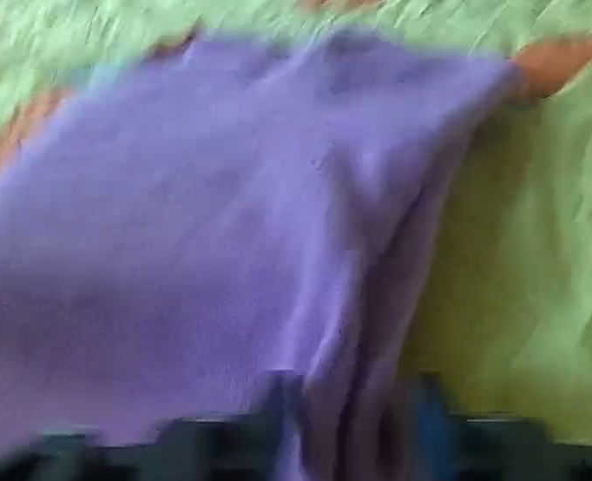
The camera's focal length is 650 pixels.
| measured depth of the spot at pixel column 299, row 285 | 17.0 cm. |
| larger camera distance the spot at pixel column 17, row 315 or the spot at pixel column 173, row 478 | The spot at pixel column 17, row 315. |
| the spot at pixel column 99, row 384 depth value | 18.0 cm. |
